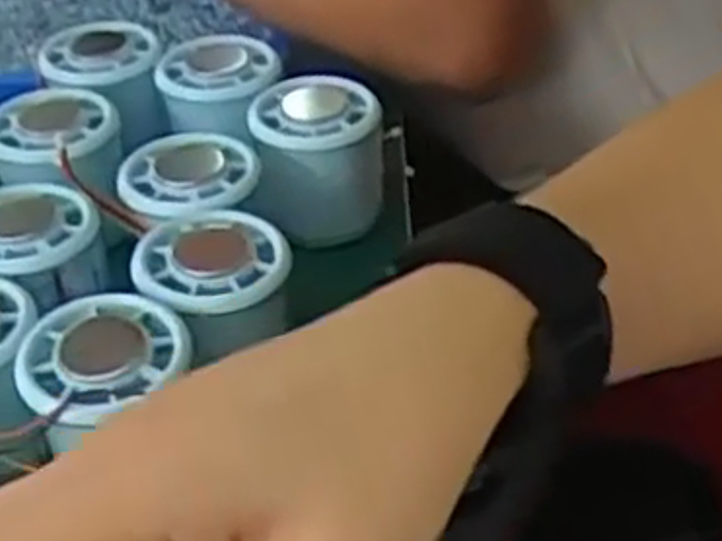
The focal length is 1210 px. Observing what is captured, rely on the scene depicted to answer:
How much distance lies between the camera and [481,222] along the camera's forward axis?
0.289m

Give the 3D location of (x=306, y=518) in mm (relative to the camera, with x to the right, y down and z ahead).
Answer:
(-11, 50, 244)

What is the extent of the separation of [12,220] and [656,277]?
0.256m

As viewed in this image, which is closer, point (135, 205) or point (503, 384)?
point (503, 384)

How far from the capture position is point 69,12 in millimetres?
750

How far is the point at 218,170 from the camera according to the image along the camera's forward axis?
1.657 ft

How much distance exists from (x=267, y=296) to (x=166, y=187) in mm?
80

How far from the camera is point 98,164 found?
525 millimetres

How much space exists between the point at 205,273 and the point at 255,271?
18 mm

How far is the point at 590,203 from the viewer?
0.311 metres

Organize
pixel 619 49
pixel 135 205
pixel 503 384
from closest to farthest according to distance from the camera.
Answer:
pixel 503 384
pixel 135 205
pixel 619 49

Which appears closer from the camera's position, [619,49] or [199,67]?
[199,67]

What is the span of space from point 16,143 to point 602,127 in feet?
1.090

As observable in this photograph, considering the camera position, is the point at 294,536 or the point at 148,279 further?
the point at 148,279

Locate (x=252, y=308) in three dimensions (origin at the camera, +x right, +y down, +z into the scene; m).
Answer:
(-0.039, 0.014, 0.438)

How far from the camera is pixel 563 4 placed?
593 millimetres

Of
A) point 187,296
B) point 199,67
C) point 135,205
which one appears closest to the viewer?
point 187,296

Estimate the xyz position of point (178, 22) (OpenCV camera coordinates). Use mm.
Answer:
(-108, -146, 732)

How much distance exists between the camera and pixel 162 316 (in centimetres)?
42.2

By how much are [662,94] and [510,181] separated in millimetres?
109

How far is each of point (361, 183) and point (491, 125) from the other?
6.46 inches

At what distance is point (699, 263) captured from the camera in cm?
34.9

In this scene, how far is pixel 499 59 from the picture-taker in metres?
0.594
